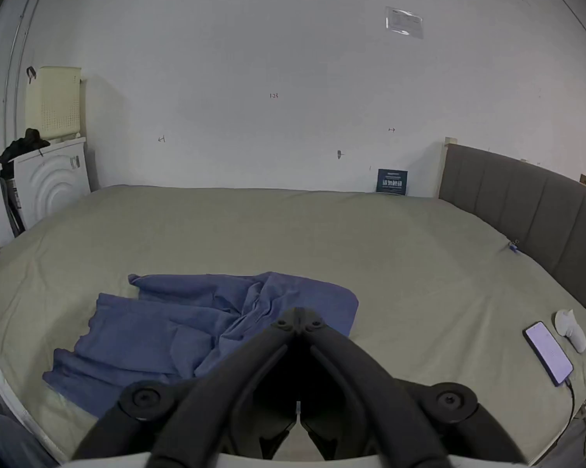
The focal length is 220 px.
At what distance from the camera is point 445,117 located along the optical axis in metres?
0.900

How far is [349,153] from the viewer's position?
1.033 m

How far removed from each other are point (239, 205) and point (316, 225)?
33.9 cm

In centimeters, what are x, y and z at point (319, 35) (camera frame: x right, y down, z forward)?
(11.8, -94.6, 76.1)

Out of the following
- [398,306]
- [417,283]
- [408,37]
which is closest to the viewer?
[398,306]

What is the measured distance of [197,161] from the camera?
1066 mm

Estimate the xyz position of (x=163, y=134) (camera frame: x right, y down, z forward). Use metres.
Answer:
(-0.720, -0.526, 1.000)

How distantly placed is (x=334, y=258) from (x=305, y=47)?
0.982 metres

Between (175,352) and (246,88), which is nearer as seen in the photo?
(175,352)

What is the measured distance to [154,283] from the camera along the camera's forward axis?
0.369 metres

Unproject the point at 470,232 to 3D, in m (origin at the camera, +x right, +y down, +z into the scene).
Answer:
(0.606, 0.010, 0.596)

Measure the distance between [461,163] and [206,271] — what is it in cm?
111.5

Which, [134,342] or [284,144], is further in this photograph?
[284,144]

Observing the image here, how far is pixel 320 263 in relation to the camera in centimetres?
50.8

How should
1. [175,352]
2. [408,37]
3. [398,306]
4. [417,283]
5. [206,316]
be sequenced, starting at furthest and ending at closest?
[408,37] → [417,283] → [398,306] → [206,316] → [175,352]

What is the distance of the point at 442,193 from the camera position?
963mm

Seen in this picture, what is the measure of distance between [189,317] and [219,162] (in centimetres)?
92.8

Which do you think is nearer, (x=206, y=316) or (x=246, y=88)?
(x=206, y=316)

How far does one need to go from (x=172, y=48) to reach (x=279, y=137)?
81.2 cm

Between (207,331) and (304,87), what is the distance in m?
1.045

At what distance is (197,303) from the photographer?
0.362m

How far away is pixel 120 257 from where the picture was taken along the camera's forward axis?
471mm

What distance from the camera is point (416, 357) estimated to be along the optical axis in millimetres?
282
